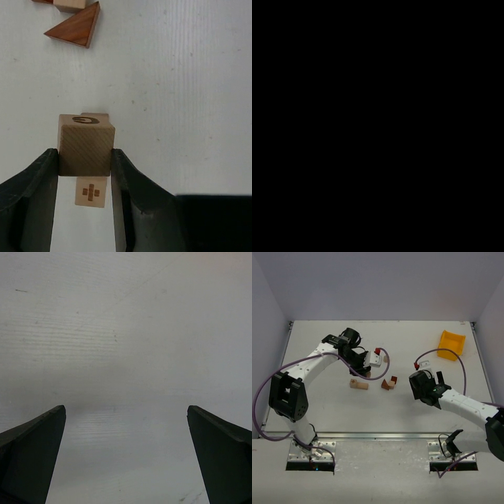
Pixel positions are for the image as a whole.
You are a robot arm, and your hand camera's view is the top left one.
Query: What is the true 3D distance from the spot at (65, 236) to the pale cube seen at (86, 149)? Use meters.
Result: 0.215 m
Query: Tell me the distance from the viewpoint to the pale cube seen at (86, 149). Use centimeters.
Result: 14.0 cm
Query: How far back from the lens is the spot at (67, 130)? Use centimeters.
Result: 13.5 cm
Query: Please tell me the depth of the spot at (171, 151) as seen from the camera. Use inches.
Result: 11.7 in
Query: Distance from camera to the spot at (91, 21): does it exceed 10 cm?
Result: Yes
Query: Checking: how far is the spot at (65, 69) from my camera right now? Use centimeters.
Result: 27.4 cm
